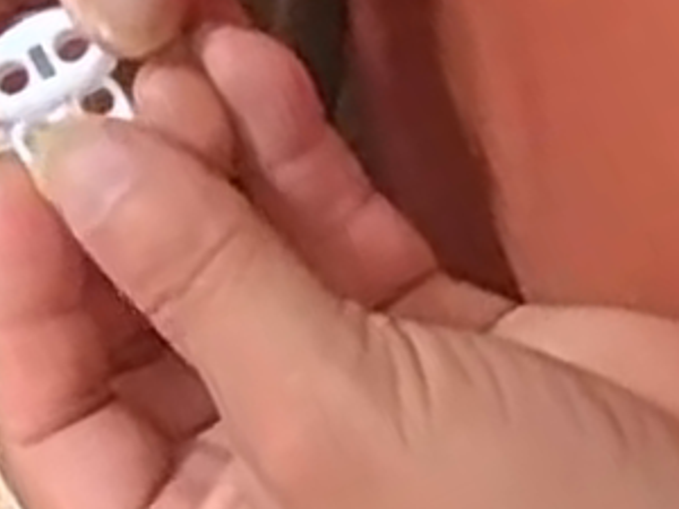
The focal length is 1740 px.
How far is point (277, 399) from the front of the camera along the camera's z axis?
0.232 metres

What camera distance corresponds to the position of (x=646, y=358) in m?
0.268

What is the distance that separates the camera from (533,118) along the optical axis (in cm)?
28.4

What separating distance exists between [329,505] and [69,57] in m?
0.082

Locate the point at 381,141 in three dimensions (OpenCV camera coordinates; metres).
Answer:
(0.008, -0.021, 0.329)

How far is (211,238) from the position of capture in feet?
0.800

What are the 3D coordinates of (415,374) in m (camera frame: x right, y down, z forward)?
(0.010, 0.016, 0.231)

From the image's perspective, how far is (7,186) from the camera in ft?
0.850

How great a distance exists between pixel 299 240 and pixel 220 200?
0.097ft

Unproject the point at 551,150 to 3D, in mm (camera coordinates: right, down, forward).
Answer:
(34, -17, 282)

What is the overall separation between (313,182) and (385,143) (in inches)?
2.28

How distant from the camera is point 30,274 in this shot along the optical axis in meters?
0.258

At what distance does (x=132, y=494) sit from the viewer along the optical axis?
258 mm

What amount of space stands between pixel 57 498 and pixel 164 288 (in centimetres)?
3.8

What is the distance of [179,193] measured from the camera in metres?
0.247

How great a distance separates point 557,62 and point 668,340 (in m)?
0.047

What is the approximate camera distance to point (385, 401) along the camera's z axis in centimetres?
22.9
